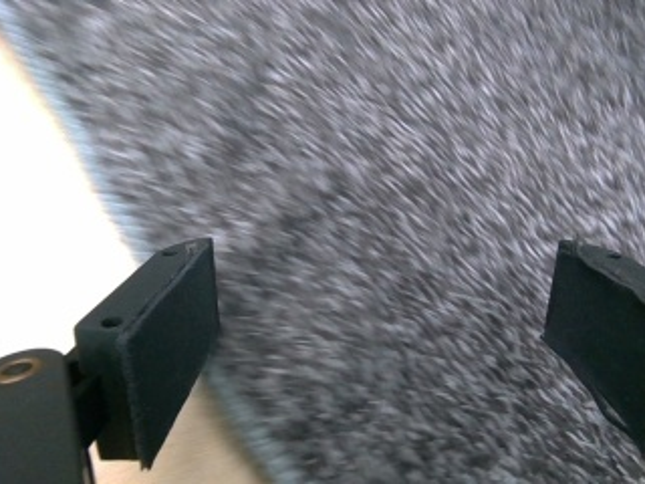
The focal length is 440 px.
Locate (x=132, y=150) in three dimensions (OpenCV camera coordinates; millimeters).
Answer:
(-57, -27, 134)

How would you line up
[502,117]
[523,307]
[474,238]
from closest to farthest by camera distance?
[523,307] → [474,238] → [502,117]

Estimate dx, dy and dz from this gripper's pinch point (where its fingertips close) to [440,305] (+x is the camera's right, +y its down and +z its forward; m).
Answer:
(0.016, 0.010, 0.004)

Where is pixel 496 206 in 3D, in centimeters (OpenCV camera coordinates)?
(5.0, -1.0, 12.3)

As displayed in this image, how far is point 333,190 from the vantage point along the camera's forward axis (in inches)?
5.10

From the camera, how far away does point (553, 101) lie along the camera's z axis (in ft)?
0.494

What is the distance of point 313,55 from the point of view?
155 millimetres

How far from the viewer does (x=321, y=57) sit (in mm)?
154

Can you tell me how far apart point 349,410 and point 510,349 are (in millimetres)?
42

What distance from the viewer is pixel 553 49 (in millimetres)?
162

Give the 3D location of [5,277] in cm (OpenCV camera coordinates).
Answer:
(-8.1, 0.9, 11.5)

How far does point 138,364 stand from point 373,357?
2.34 inches

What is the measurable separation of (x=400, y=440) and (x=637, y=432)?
0.161ft

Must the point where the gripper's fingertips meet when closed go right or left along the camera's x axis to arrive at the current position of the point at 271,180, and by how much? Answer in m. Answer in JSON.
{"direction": "left", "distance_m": 0.030}

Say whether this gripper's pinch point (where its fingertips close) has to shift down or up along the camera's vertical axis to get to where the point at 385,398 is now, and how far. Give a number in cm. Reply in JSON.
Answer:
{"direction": "down", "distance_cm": 3.0}

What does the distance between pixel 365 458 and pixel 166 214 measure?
3.16 inches

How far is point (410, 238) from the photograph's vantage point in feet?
0.408

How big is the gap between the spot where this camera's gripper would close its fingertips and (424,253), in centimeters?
1.7

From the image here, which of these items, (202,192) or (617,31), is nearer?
(202,192)

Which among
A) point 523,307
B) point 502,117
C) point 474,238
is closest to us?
point 523,307

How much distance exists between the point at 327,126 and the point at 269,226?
0.133ft

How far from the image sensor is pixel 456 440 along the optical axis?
0.103m

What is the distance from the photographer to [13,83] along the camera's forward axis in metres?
0.144

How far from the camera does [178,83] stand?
146 millimetres

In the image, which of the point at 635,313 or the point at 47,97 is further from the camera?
the point at 47,97

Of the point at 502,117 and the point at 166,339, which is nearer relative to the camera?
the point at 166,339

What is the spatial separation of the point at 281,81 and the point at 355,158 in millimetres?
39
